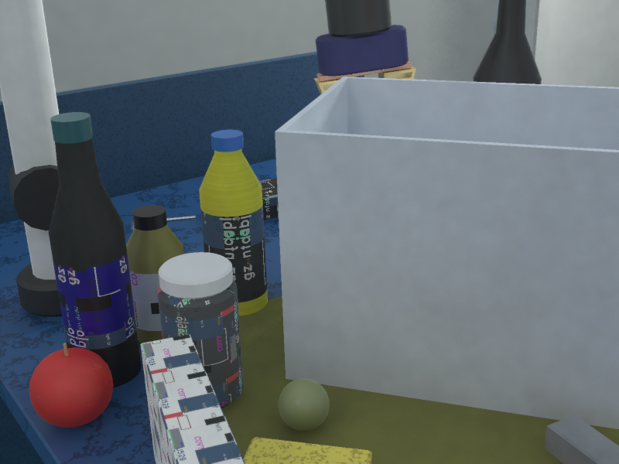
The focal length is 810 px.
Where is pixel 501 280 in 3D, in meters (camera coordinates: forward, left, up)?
(0.601, -0.143, -0.036)

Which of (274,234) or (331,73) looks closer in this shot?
(331,73)

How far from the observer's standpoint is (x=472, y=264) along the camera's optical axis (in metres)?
0.603

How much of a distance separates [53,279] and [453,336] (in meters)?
0.413

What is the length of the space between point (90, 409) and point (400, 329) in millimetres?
249

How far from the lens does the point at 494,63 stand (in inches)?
35.22

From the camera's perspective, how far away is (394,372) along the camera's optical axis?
0.660 meters

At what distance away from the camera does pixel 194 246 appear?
965mm

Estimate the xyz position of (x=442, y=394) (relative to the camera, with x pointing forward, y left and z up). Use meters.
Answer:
(0.654, -0.108, -0.132)

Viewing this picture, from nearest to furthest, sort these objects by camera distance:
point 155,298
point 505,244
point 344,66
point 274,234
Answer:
point 505,244 → point 155,298 → point 344,66 → point 274,234

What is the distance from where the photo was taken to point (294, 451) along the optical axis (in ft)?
1.818

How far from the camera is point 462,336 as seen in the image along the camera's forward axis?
0.628 m

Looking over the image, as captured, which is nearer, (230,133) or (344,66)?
(230,133)

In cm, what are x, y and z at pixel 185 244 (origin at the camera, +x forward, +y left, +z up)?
(97.0, 15.0, -1.5)

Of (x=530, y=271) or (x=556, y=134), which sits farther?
(x=556, y=134)

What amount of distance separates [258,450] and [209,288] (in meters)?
0.127

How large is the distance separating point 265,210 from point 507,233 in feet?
1.613

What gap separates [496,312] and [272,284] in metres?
0.312

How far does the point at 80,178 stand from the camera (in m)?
0.631

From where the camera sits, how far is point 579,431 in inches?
22.83

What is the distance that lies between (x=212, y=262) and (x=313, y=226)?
8.5 centimetres

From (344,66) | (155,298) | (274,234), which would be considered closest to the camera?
(155,298)

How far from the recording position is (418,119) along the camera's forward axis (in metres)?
0.773
